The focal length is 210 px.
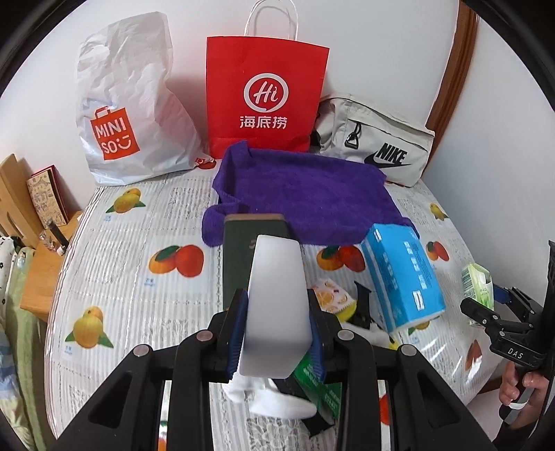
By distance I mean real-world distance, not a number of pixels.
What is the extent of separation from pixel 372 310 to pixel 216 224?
0.249m

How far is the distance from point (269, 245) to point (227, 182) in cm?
24.9

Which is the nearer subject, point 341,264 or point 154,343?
point 154,343

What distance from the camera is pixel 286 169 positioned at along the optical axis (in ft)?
1.425

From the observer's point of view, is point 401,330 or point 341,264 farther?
point 341,264

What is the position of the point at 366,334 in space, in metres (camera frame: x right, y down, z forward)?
(0.099, 0.100, 0.197)

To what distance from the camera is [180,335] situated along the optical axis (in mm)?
219

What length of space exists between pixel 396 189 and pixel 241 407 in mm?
563

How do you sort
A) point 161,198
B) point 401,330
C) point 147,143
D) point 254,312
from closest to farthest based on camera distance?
point 254,312 → point 401,330 → point 147,143 → point 161,198

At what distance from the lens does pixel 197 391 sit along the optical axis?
0.156 ft

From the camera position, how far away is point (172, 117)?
29.6 cm

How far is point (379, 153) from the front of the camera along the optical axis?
424mm

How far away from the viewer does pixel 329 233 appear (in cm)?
31.0

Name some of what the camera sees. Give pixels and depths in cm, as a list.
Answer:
- white Miniso bag [128,115]: 22.8 cm
- purple towel [305,194]: 39.4 cm
- yellow sponge [333,295]: 25.4 cm
- white sponge block [276,305]: 10.3 cm
- blue tissue pack [402,274]: 24.6 cm

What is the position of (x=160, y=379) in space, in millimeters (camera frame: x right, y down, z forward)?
(-43, 53, 60)

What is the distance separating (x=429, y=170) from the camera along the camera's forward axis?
2.024 ft

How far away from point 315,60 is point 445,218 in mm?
512

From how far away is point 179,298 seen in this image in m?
0.247
